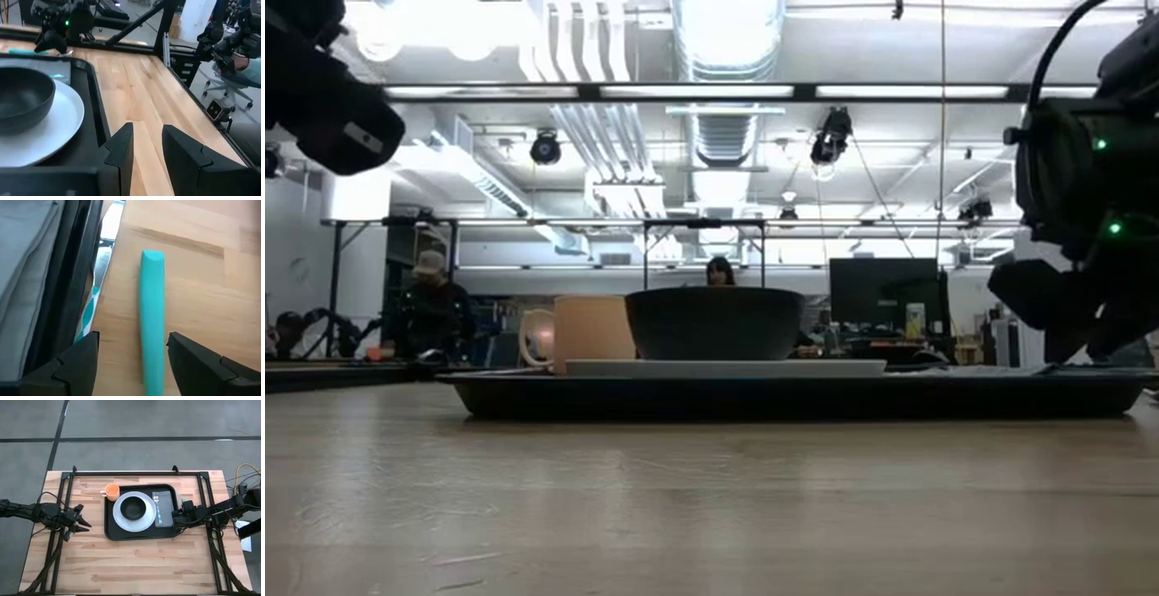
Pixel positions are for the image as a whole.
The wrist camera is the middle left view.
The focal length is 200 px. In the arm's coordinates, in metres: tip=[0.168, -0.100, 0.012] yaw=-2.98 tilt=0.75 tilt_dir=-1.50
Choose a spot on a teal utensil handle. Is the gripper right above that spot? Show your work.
Teal utensil handle: pixel (151, 321)
Where the gripper would land: (129, 352)
Offset right in the image: about 0.014 m
Offset up in the image: about 0.020 m
Image right, in the arm's axes = (cos(yaw), sin(yaw)) = (cos(-2.98), sin(-2.98)) = (-0.987, -0.161)
Image up, in the arm's axes = (-sin(yaw), cos(yaw)) = (0.161, -0.987)
Move = offset right * image right + offset up * image up = 0.014 * (-0.987, -0.161) + 0.020 * (0.161, -0.987) = (-0.011, -0.022) m
Target = tip + move = (0.168, -0.100) + (-0.011, -0.022) = (0.157, -0.122) m
Distance to move = sqrt((-0.011)^2 + (-0.022)^2) = 0.025 m
Lined up (within 0.02 m)? 0.025 >= 0.02, so no
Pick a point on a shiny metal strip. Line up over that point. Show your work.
Shiny metal strip: pixel (107, 230)
Where the gripper would land: (129, 352)
Offset right in the image: about -0.018 m
Offset up in the image: about 0.103 m
Image right, in the arm's axes = (cos(yaw), sin(yaw)) = (cos(-2.98), sin(-2.98)) = (-0.987, -0.161)
Image up, in the arm's axes = (-sin(yaw), cos(yaw)) = (0.161, -0.987)
Move = offset right * image right + offset up * image up = -0.018 * (-0.987, -0.161) + 0.103 * (0.161, -0.987) = (0.034, -0.099) m
Target = tip + move = (0.168, -0.100) + (0.034, -0.099) = (0.202, -0.199) m
Distance to move = sqrt(0.034^2 + (-0.099)^2) = 0.105 m
Lined up before moving (within 0.02 m)? 0.105 >= 0.02, so no
